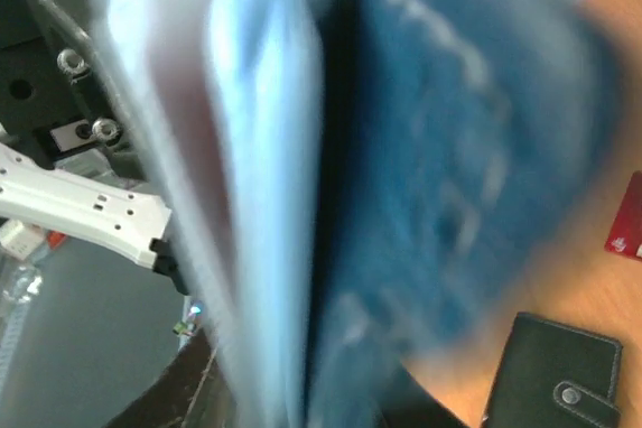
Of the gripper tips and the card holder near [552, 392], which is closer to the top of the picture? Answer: The gripper tips
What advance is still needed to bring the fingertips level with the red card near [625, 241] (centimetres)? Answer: 23.9 cm
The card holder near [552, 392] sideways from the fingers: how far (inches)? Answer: 7.8 in to the right
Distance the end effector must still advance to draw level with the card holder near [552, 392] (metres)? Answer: 0.149 m
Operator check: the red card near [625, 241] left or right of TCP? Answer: Right
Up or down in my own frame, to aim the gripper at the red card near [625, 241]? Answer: Down
